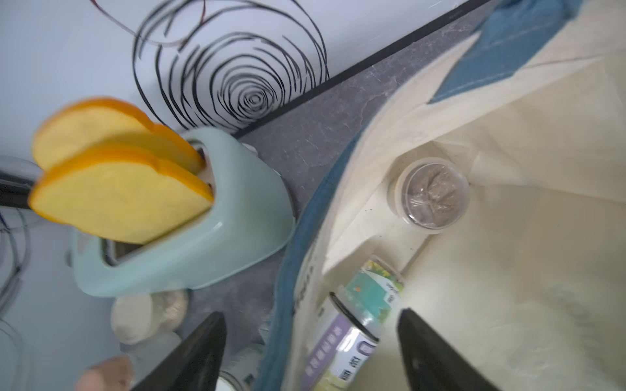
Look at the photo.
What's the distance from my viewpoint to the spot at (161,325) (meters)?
Somewhere near 0.323m.

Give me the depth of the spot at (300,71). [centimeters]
Somewhere near 39.2cm.

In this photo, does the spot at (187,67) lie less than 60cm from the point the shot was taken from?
Yes.

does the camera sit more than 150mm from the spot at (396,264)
Yes.

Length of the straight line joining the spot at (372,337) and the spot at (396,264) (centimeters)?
I get 9.7cm.

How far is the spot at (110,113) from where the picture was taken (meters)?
0.166m or so.

